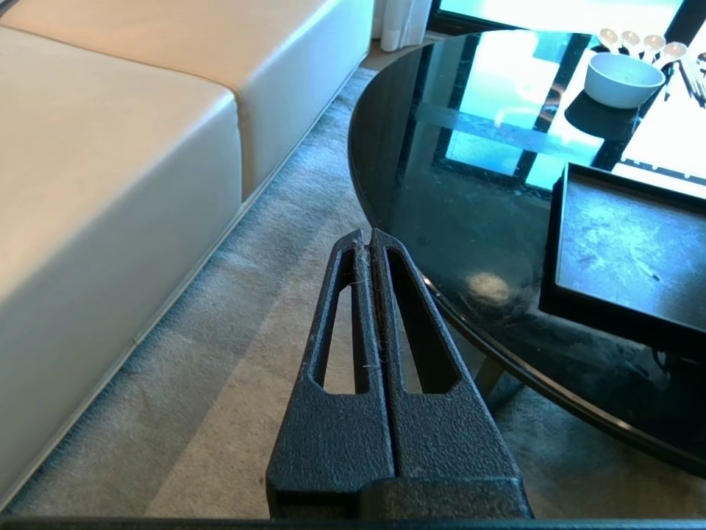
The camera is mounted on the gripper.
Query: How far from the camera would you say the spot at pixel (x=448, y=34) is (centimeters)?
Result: The depth is 229.2 cm.
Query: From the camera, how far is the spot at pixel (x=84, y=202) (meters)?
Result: About 0.568 m from the camera.
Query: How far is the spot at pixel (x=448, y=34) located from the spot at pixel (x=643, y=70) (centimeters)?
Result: 161.0 cm
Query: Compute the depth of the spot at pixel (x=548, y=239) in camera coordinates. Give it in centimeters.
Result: That's 57.4 cm.
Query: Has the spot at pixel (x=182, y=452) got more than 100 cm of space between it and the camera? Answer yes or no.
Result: no
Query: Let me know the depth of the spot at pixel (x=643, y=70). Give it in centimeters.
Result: Roughly 86.3 cm from the viewpoint.
